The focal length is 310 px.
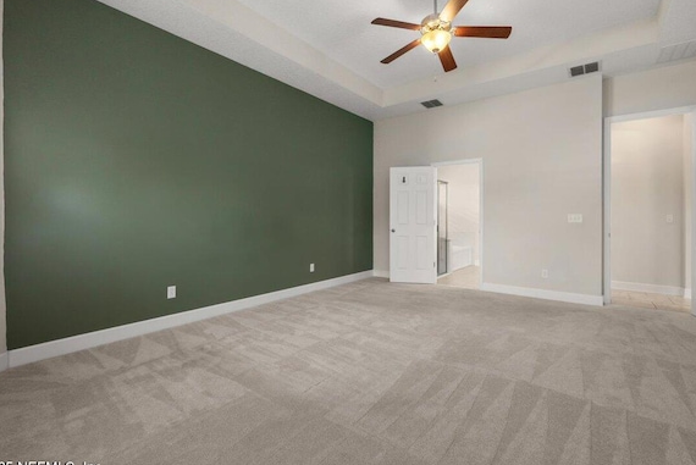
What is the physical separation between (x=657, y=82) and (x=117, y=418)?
21.1ft

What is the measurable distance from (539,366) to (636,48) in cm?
381

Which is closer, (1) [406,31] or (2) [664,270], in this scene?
(1) [406,31]

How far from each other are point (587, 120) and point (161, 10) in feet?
17.3

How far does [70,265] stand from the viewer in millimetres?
2768

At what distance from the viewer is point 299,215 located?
16.0 ft

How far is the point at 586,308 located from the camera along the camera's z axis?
4.01 m

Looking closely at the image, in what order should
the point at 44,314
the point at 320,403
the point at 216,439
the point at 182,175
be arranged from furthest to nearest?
the point at 182,175
the point at 44,314
the point at 320,403
the point at 216,439

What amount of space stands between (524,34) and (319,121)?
3.05m

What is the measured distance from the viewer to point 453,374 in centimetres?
226

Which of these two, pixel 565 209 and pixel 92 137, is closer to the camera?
pixel 92 137

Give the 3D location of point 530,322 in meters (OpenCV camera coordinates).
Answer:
(2.02, 1.00, 3.41)

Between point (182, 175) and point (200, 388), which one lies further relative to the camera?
point (182, 175)

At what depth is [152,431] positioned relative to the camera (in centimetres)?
170

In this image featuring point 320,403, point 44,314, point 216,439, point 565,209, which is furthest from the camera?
point 565,209

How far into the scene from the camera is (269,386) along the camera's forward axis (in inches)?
84.0

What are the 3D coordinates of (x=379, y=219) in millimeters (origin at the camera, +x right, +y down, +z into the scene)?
(647, -277, 6371)

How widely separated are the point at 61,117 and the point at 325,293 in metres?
3.56

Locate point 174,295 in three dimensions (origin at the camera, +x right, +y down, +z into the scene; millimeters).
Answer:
(-1866, 682, 3440)

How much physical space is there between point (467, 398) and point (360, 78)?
15.4 feet

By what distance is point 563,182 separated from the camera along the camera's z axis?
14.5 feet

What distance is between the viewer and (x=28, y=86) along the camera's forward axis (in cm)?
255

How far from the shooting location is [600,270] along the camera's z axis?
4.15 metres
